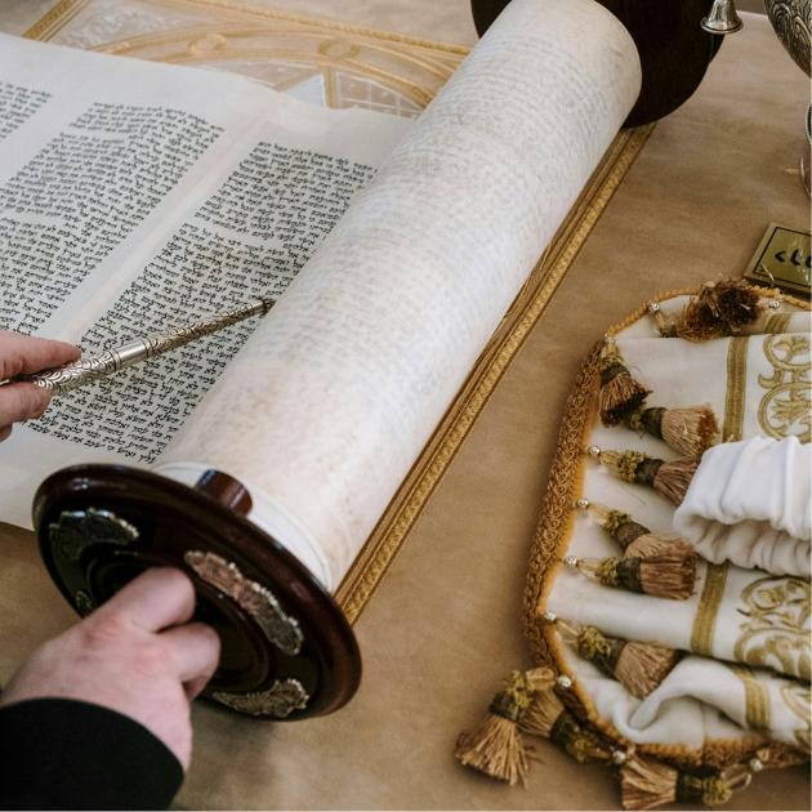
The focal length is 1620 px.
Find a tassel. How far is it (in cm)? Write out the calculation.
Position in the image: (643, 572)
Edge pixels: (565, 565), (695, 578)
Apparent span = √((695 - 565)² + (578 - 565)²) = 131 px
Actual span ≈ 8.7 cm
Depth = focal length × actual span / apparent span = 1620 × 8.7 / 131 = 107.6 cm
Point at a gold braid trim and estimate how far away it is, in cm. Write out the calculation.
Position in the image: (561, 499)
Edge pixels: (538, 661), (599, 342)
Apparent span = √((599 - 538)² + (661 - 342)²) = 325 px
Actual span ≈ 23.6 cm
Depth = focal length × actual span / apparent span = 1620 × 23.6 / 325 = 117.6 cm
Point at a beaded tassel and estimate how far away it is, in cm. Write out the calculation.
Position in the image: (619, 656)
Edge pixels: (544, 619), (665, 677)
Apparent span = √((665 - 544)² + (677 - 619)²) = 134 px
Actual span ≈ 8.7 cm
Depth = focal length × actual span / apparent span = 1620 × 8.7 / 134 = 105.2 cm
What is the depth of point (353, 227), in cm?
118.0
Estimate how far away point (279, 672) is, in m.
1.019
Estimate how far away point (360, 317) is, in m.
1.099
